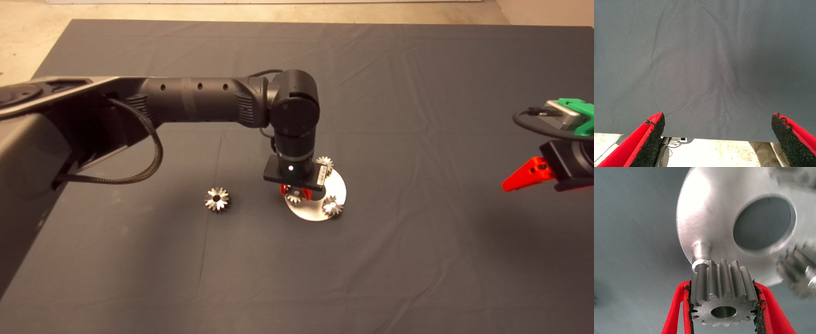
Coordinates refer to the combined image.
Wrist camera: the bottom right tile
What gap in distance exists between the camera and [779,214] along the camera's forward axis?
10.9 cm

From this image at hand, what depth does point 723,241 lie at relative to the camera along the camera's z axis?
11.6 cm

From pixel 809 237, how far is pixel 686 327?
0.125 metres

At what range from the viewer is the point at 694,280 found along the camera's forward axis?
8.6 centimetres

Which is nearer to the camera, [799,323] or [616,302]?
[616,302]

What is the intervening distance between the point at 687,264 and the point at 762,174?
3.67 inches

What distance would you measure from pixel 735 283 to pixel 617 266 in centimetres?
11.2

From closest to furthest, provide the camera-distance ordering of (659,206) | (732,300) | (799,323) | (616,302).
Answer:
1. (732,300)
2. (659,206)
3. (616,302)
4. (799,323)

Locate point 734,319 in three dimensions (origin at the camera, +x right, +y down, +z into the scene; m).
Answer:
(0.017, 0.043, 0.086)

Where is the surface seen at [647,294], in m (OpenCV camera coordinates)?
(-0.065, 0.046, 0.146)

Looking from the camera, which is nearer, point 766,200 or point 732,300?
point 732,300

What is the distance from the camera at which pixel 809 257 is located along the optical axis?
0.375ft

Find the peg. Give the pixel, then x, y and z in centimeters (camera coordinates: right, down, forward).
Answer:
(699,252), at (-0.6, 0.0, 10.7)

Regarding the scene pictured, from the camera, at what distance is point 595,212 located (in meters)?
0.100

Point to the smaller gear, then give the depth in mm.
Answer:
(724, 287), 74 mm

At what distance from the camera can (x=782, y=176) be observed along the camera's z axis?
9.0 centimetres

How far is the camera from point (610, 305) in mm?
152

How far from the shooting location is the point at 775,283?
5.70 inches
